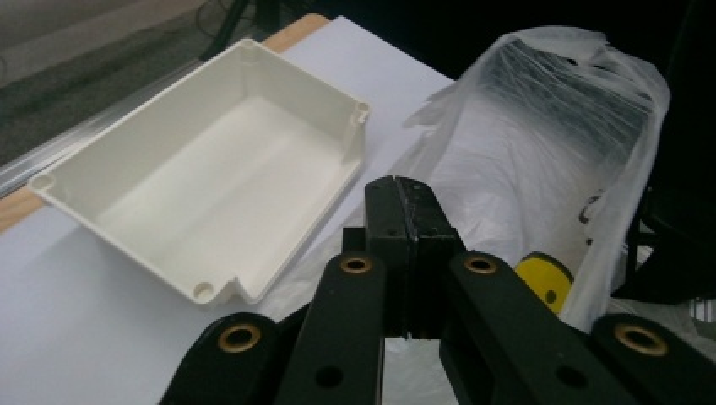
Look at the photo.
Camera-to-pixel (85, 91) range, in metres?
Answer: 1.315 metres.
Does pixel (423, 22) sit beyond the 0.4 metres mark from the camera?
Answer: Yes
Which is at a greater distance from the camera, pixel (411, 304) or pixel (431, 31)?
Answer: Pixel (431, 31), I'd say.
Seen from the camera, which is farther off, pixel (71, 113) or pixel (401, 243)?
Answer: Pixel (71, 113) is the more distant one.
Give me the range from the camera to pixel (36, 265). Give it in metres.
Answer: That's 0.354 metres.
How far is pixel (71, 113) located from pixel (431, 31), in metres?
Answer: 1.227 metres or so.
